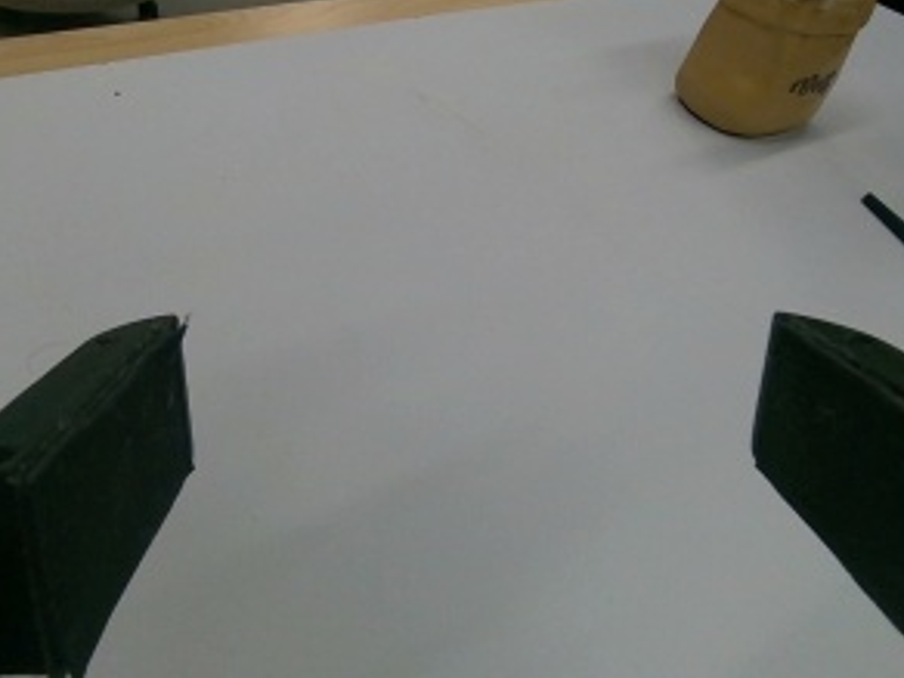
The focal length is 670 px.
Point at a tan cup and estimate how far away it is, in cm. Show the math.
Pixel: (760, 69)
Opposite edges: (715, 8), (838, 75)
Size in pixels = √((838 − 715)² + (75 − 8)²) = 140 px
Actual size ≈ 7.4 cm
Distance from the camera = focal length × actual size / size in pixels = 670 × 7.4 / 140 = 35.4 cm
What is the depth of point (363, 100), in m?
0.37
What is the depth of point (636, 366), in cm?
24.7
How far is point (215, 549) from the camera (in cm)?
18.6
